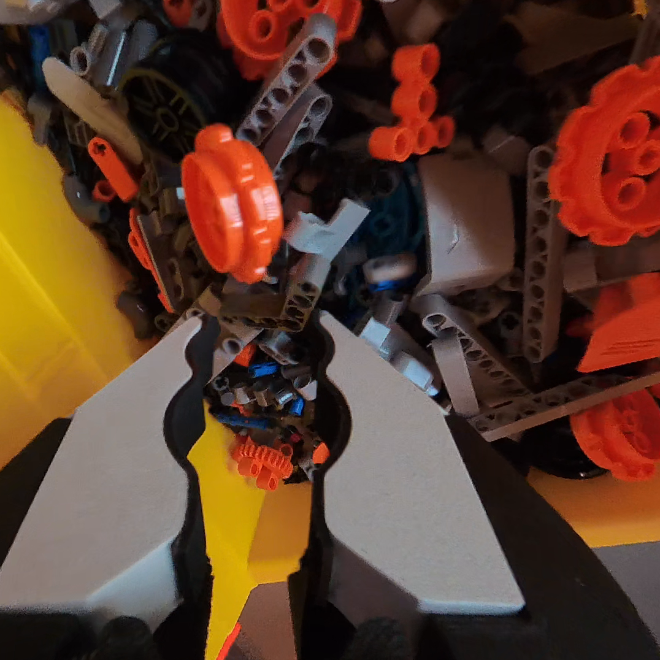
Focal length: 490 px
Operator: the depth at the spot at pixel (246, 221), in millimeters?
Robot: 115 millimeters
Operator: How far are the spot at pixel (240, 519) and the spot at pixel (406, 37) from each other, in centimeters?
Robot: 20.0 centimeters
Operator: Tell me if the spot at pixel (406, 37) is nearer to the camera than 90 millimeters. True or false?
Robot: false
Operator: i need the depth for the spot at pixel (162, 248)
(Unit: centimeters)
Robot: 17.3 centimeters
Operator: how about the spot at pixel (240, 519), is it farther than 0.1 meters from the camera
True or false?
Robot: true
